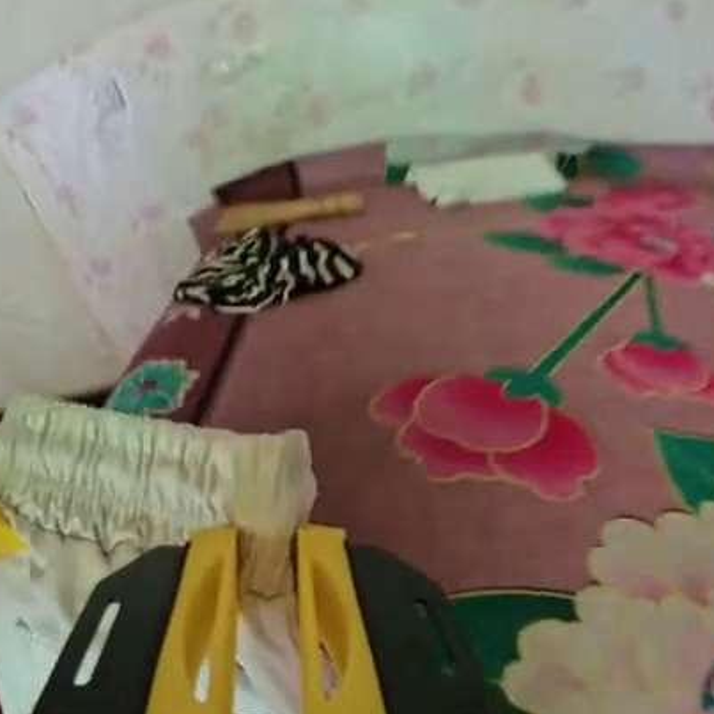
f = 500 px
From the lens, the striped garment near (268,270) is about 1.062 metres away.
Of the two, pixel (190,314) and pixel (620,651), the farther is pixel (190,314).
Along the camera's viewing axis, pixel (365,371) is 0.750 metres out.
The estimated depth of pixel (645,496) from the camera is 0.500 metres.
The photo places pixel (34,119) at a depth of 1.426 metres.
